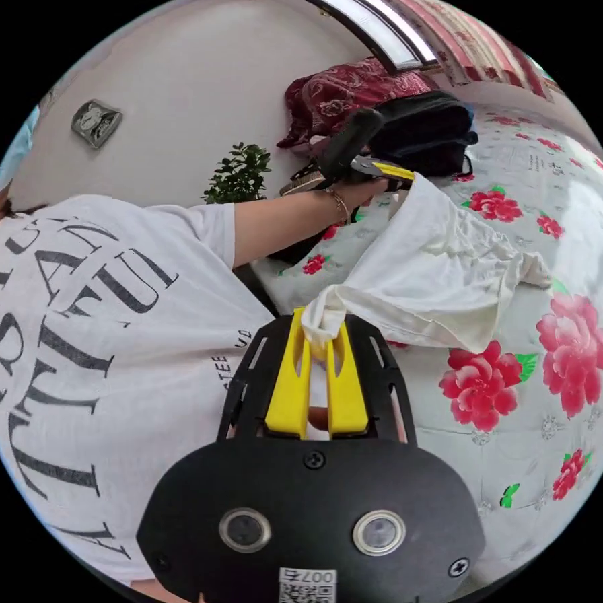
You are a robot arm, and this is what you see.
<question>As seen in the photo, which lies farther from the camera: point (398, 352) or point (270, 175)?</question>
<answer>Point (270, 175).</answer>
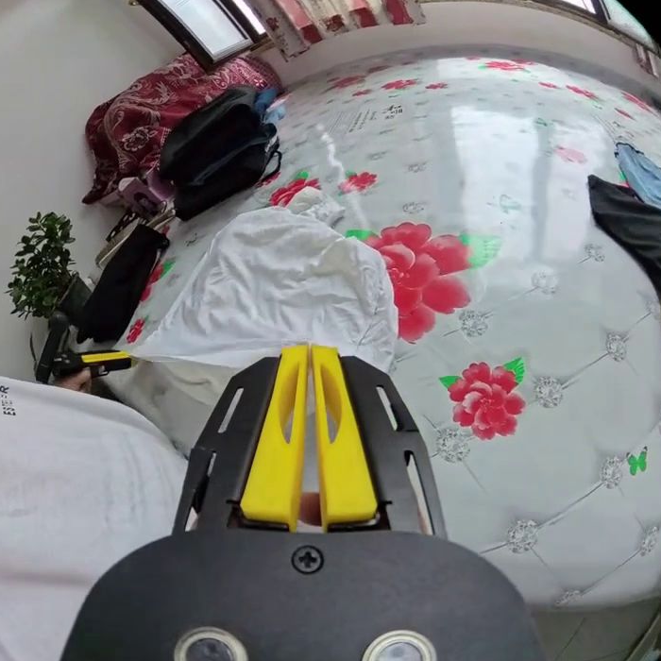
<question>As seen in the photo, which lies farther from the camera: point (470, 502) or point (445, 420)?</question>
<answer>Point (445, 420).</answer>
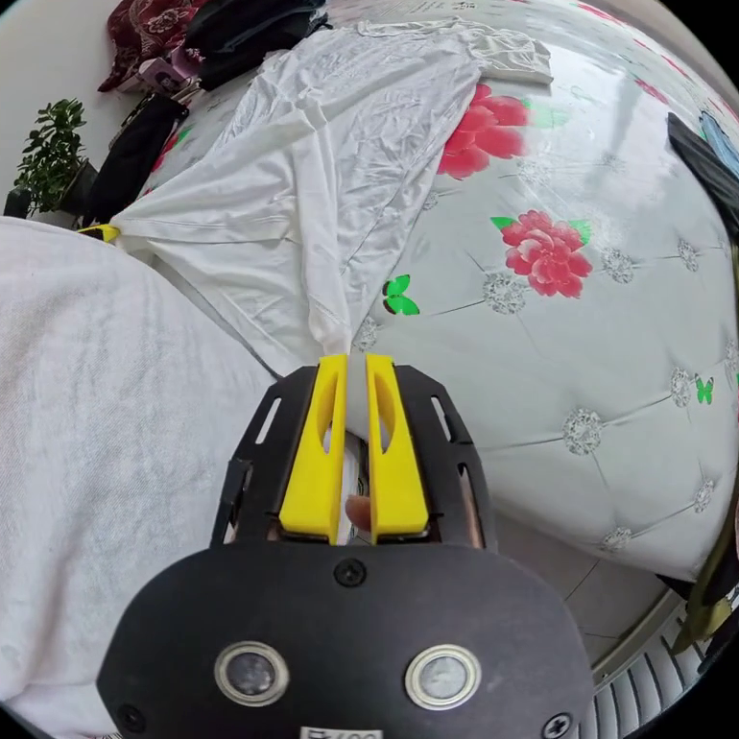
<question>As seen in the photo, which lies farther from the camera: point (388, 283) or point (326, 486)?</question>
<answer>Point (388, 283).</answer>
